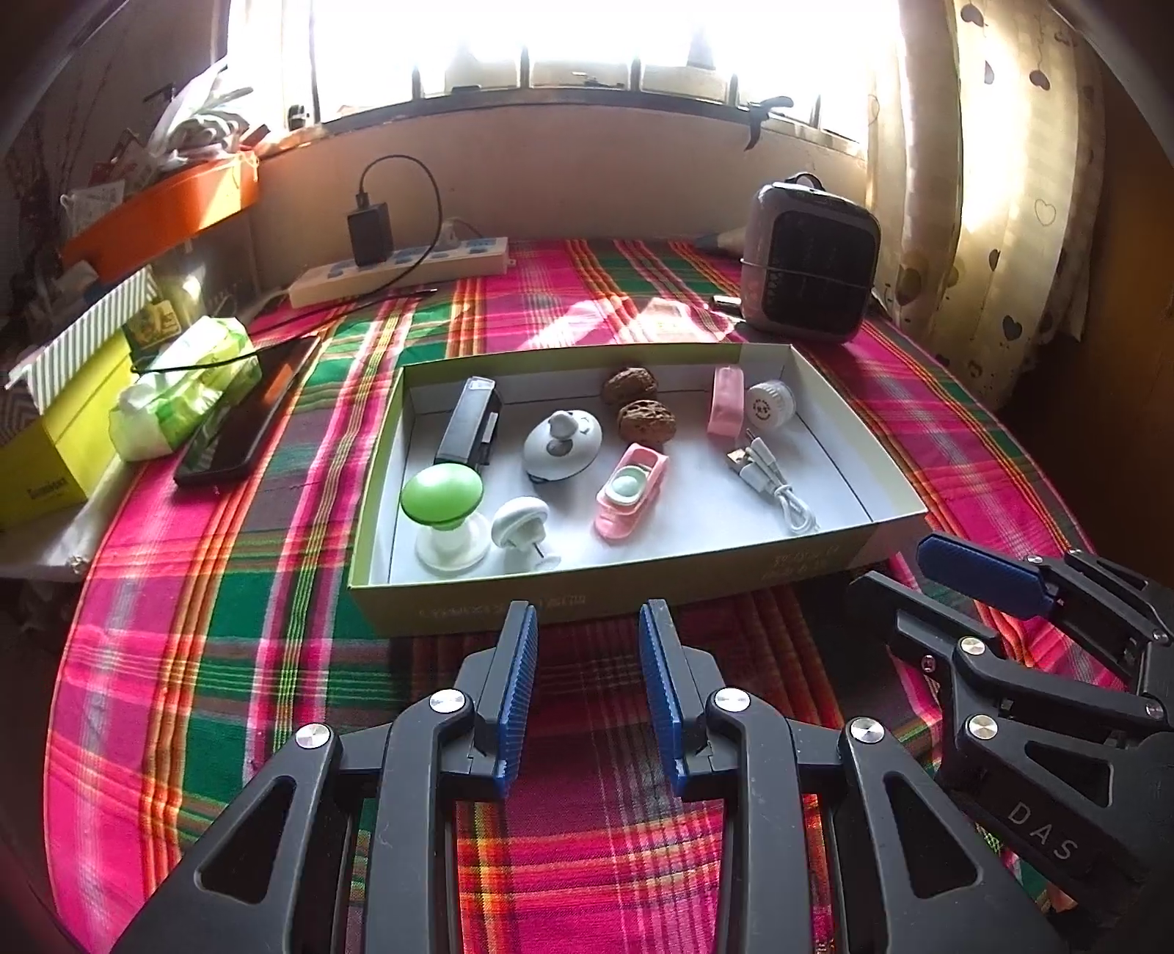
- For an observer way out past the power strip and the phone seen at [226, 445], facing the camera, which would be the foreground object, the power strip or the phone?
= the power strip
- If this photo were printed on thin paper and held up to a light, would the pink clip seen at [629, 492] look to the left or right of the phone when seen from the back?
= left
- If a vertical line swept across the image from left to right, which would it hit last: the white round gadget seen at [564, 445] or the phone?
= the white round gadget
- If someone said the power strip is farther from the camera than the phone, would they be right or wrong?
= right
